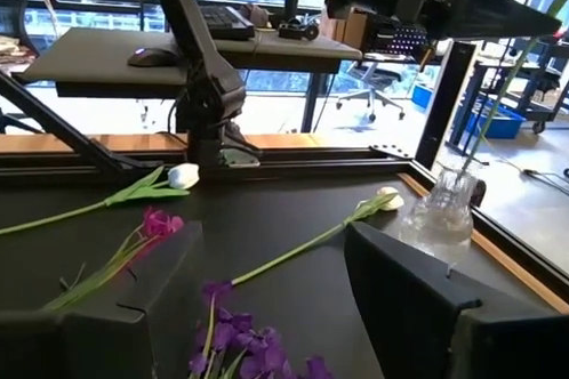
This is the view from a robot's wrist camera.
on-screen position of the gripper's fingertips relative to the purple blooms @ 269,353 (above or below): above
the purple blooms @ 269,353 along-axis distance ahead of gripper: 13.7 cm
